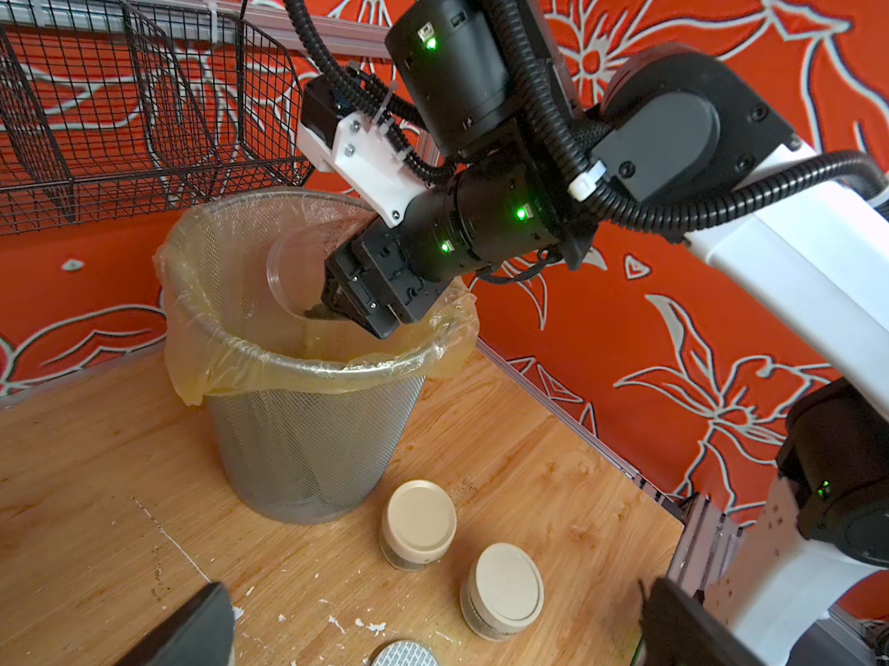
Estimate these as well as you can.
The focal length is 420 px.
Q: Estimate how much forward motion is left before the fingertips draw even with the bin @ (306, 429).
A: 9.7 in
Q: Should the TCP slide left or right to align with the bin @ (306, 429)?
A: left
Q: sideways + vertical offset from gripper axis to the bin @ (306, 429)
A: left by 4.5 in, then down by 5.2 in
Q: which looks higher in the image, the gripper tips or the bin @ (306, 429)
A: the bin @ (306, 429)
